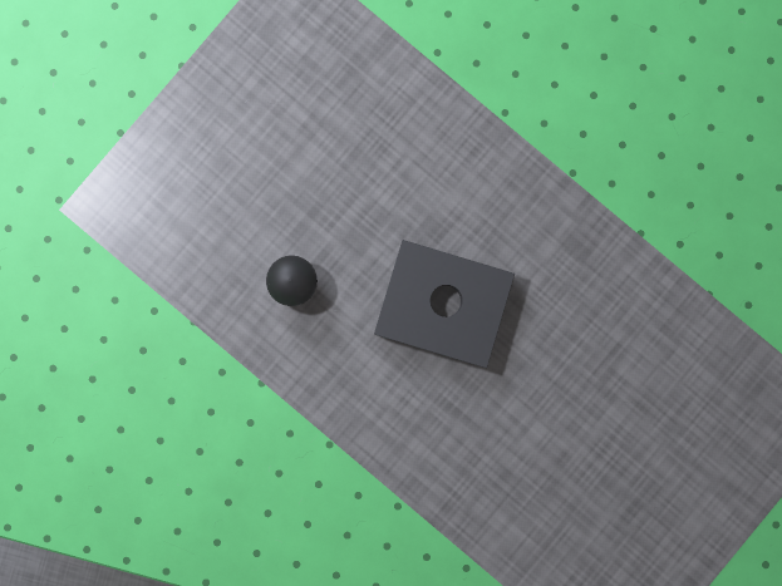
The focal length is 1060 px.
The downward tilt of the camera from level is 88°.
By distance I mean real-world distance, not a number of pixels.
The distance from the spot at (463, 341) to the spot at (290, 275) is 14 cm.
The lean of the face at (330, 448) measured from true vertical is 89°.
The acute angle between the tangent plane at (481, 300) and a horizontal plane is 0°.
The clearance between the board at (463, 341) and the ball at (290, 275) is 5 cm.
